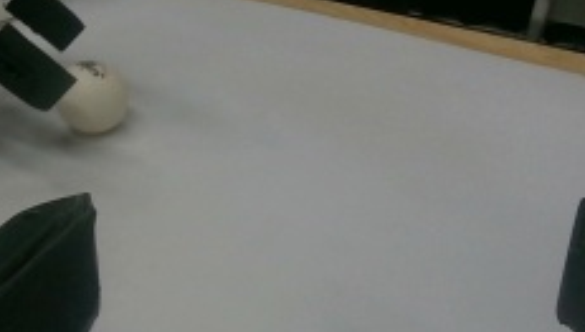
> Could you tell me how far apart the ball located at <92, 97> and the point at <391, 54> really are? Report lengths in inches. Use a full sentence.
Taking depth into account, the ball located at <92, 97> and the point at <391, 54> are 8.8 inches apart.
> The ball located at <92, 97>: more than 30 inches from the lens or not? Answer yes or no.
no
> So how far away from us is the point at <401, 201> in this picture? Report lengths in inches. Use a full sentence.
The depth of the point at <401, 201> is 10.5 inches.
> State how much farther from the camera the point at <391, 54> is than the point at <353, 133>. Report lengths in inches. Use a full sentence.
The depth offset of the point at <391, 54> relative to the point at <353, 133> is 3.8 inches.
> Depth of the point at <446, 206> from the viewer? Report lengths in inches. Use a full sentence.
In camera coordinates, the point at <446, 206> has a depth of 10.4 inches.
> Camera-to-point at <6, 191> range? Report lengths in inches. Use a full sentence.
The point at <6, 191> sits 10.4 inches from the camera.
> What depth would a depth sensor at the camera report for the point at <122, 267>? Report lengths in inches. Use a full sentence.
The depth of the point at <122, 267> is 8.9 inches.
